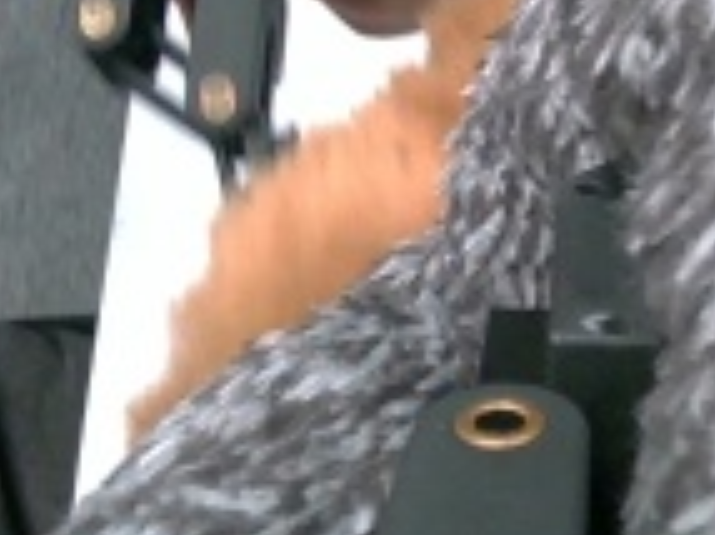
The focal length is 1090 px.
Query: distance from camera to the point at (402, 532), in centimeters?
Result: Its depth is about 6.5cm.
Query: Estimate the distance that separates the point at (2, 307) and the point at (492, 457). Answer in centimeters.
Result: About 123.9cm apart.
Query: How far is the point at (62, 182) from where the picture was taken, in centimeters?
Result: It's 134.5cm away.
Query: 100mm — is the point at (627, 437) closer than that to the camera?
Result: yes
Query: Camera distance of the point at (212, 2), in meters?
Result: The camera is 0.175m from the point at (212, 2).
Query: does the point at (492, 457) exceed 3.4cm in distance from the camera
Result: yes
